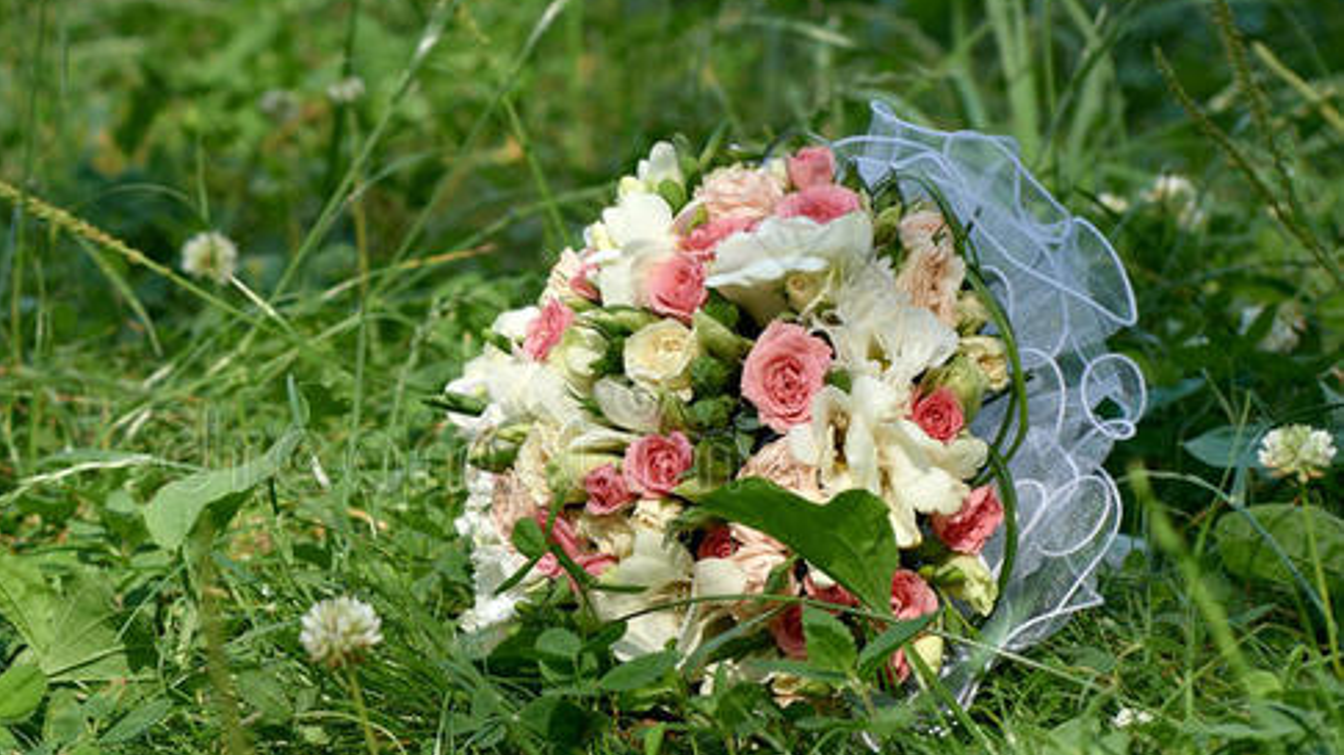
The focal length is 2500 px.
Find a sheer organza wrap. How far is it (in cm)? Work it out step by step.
Location: (1052, 358)
Opposite edges: (985, 136), (1074, 612)
Span in pixels = √((1074 - 985)² + (612 - 136)²) = 484 px
Physical span ≈ 17.8 cm
Distance = focal length · physical span / span in pixels = 2500 · 17.8 / 484 = 91.9 cm
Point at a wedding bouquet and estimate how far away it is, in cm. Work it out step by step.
Location: (808, 413)
Opposite edges: (471, 485), (1129, 363)
Span in pixels = √((1129 - 471)² + (485 - 363)²) = 669 px
Physical span ≈ 23.4 cm
Distance = focal length · physical span / span in pixels = 2500 · 23.4 / 669 = 87.4 cm
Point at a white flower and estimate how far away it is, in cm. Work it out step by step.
Location: (886, 454)
Opposite edges: (811, 413), (966, 496)
Span in pixels = √((966 - 811)² + (496 - 413)²) = 176 px
Physical span ≈ 5.9 cm
Distance = focal length · physical span / span in pixels = 2500 · 5.9 / 176 = 83.8 cm
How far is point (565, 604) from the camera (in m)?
0.892
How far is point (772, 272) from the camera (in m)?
0.839
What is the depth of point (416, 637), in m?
0.919
